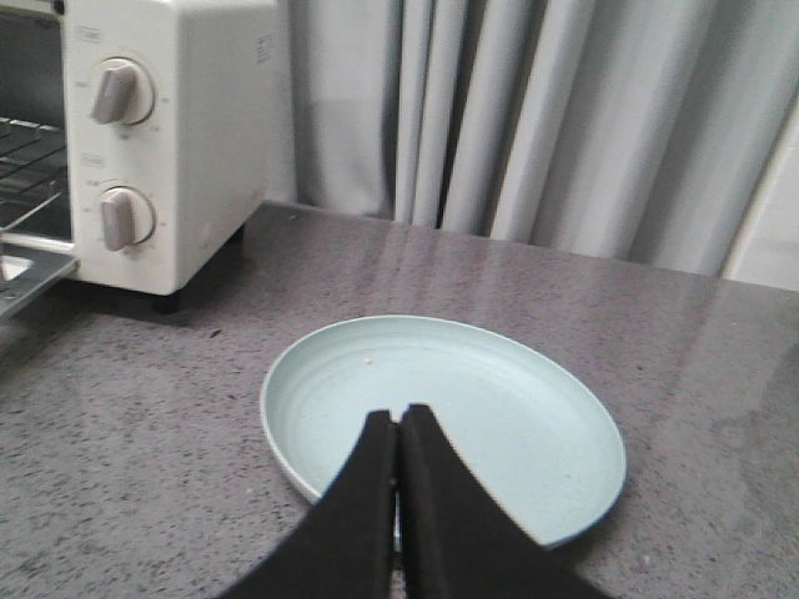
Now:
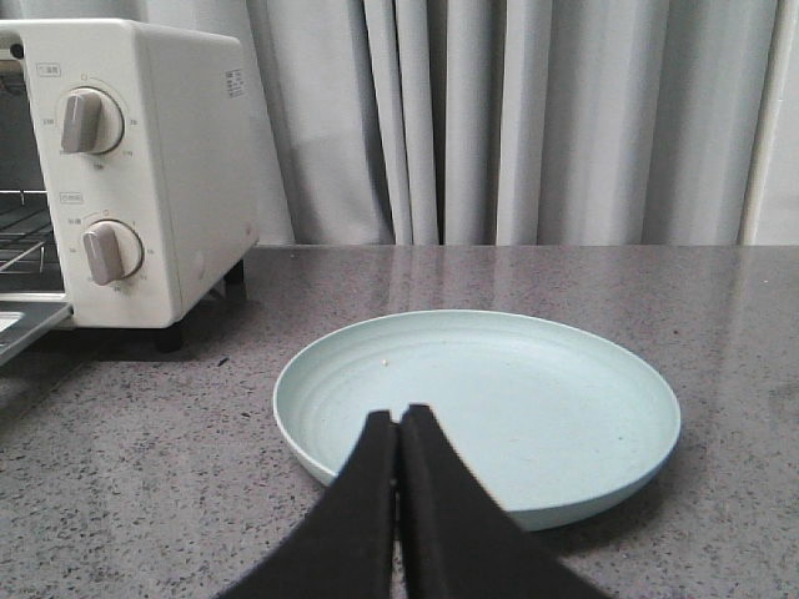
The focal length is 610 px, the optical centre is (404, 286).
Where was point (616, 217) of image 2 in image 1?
[610, 230]
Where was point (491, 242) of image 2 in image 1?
[486, 234]
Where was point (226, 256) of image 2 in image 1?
[231, 224]
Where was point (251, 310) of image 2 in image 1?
[247, 277]
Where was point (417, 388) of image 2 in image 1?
[396, 391]
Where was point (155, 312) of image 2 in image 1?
[159, 280]
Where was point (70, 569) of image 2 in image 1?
[61, 538]
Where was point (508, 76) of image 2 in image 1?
[534, 75]
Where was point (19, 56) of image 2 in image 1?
[59, 13]
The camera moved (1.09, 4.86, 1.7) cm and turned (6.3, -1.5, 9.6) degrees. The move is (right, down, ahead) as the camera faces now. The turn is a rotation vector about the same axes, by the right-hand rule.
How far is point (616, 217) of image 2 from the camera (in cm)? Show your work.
Match in image 1: (610, 230)
Lens distortion: small
Without the rotation = (610, 230) rotated by (-6.3, 1.5, -9.6) degrees = (620, 262)
Shift in y = 262 - 217 = 45 px
Pixels from centre = 262 - 286 = -24 px
Depth = (focal length × move down - pixels from centre × move ahead) / shift = (610 × 4.86 - (-24) × 1.7) / 45 = (2964.6 - (-40.8)) / 45 = 3005.4 / 45 = 66.8 cm
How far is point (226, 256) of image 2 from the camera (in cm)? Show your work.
Match in image 1: (231, 224)
Lens distortion: small
Without the rotation = (231, 224) rotated by (-6.3, 1.5, -9.6) degrees = (246, 319)
Shift in y = 319 - 256 = 63 px
Pixels from centre = 319 - 286 = 33 px
Depth = (focal length × move down - pixels from centre × move ahead) / shift = (610 × 4.86 - 33 × 1.7) / 63 = (2964.6 - 56.1) / 63 = 2908.5 / 63 = 46.2 cm
